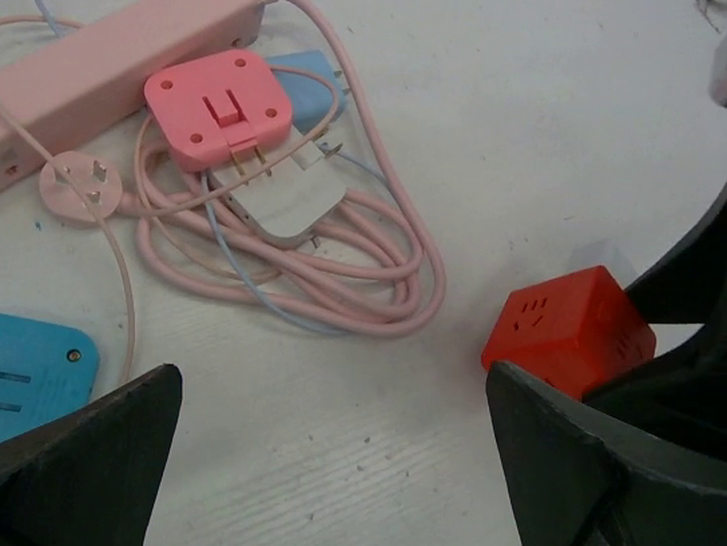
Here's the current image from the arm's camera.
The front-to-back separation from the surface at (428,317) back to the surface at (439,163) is 57 mm.
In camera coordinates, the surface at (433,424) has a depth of 311 mm.
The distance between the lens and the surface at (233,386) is 271 mm.
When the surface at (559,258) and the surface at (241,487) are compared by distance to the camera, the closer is the surface at (241,487).
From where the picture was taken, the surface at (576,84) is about 439 mm away.
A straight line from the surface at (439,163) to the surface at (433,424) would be 174 mm long.
